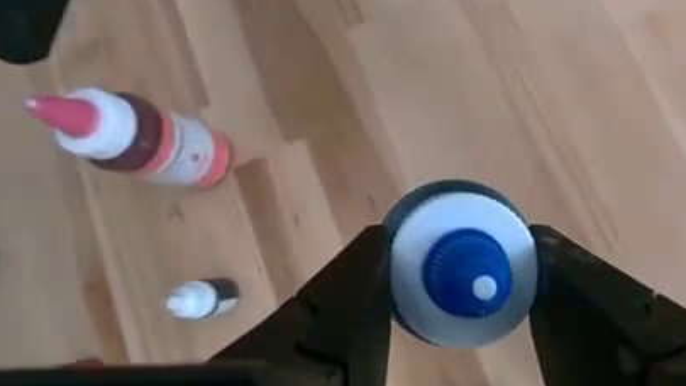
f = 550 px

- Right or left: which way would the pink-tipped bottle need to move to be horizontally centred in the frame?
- right
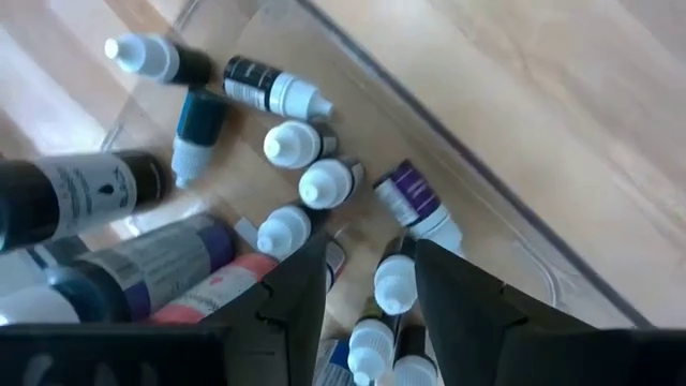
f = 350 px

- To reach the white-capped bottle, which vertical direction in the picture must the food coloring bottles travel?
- down
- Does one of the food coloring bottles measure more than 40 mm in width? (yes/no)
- no
